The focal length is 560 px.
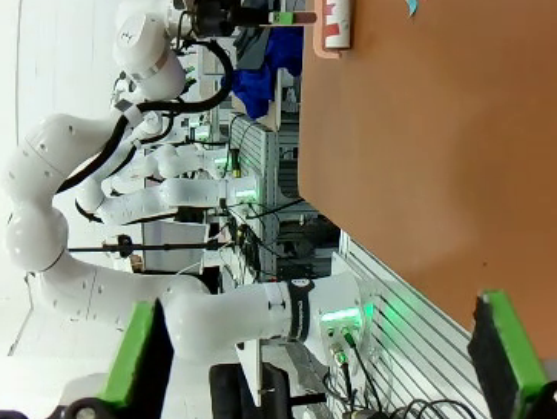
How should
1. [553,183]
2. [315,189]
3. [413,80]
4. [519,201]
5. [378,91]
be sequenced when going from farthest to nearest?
[315,189], [378,91], [413,80], [519,201], [553,183]

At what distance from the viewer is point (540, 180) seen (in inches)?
18.63

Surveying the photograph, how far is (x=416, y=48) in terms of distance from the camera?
0.722m

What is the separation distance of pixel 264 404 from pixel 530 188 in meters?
2.369

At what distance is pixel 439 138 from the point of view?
0.670 metres

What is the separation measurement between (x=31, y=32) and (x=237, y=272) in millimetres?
2369

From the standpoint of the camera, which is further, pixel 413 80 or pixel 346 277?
pixel 346 277

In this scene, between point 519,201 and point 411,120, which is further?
point 411,120

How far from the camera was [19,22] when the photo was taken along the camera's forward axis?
3496mm

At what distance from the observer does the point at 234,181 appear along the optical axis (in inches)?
100.50

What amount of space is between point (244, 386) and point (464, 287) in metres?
2.459

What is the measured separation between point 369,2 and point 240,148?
1655 mm

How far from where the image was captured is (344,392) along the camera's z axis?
1129 mm

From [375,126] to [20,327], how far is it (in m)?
3.891

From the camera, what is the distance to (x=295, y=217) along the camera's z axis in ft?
7.040

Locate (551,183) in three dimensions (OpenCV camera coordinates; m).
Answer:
(0.245, -0.021, 0.458)

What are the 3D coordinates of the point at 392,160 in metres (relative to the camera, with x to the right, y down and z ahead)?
(0.170, -0.073, 0.820)

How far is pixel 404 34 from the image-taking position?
0.764 metres

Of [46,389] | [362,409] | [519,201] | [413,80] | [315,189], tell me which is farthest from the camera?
[46,389]

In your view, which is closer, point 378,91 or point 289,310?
point 378,91

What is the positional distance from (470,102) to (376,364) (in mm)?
610

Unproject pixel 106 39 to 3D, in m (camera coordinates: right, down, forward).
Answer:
(-1.242, -1.187, 3.704)

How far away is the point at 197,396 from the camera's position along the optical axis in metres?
3.320
